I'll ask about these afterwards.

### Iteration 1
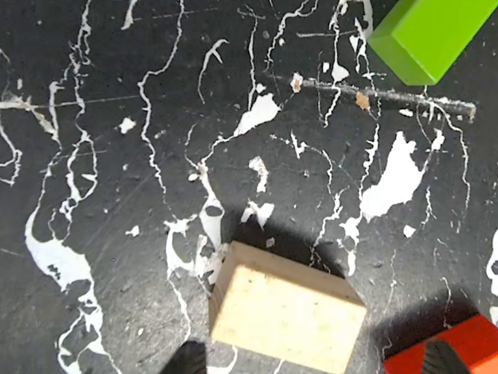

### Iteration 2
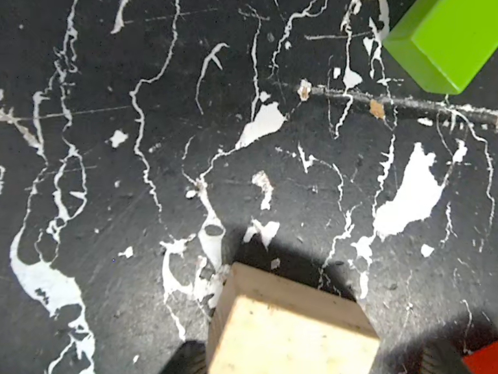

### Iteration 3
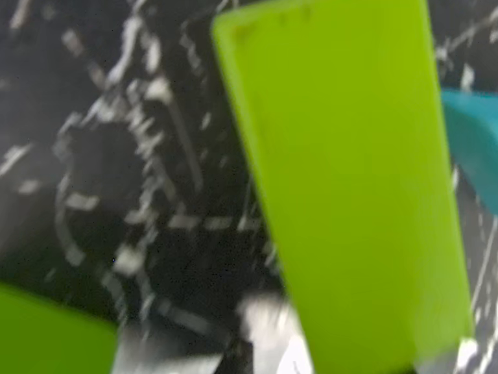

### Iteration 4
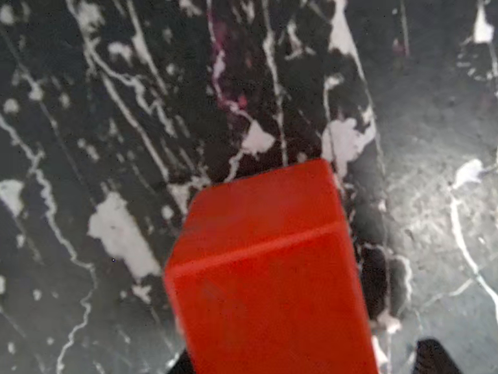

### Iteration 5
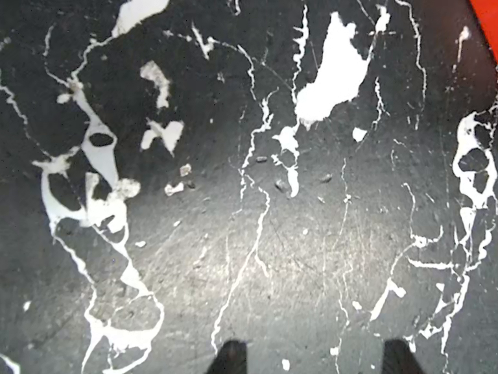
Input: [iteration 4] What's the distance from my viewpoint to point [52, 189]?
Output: 9.9 centimeters
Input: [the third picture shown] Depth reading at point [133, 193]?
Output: 8.8 centimeters
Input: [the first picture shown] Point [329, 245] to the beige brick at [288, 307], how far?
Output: 4.0 centimeters
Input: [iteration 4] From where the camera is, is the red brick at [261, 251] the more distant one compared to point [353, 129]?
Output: No
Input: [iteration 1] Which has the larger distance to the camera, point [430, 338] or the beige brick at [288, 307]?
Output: Point [430, 338]
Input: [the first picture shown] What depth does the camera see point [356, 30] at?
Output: 19.0 centimeters
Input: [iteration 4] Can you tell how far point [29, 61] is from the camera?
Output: 8.9 centimeters
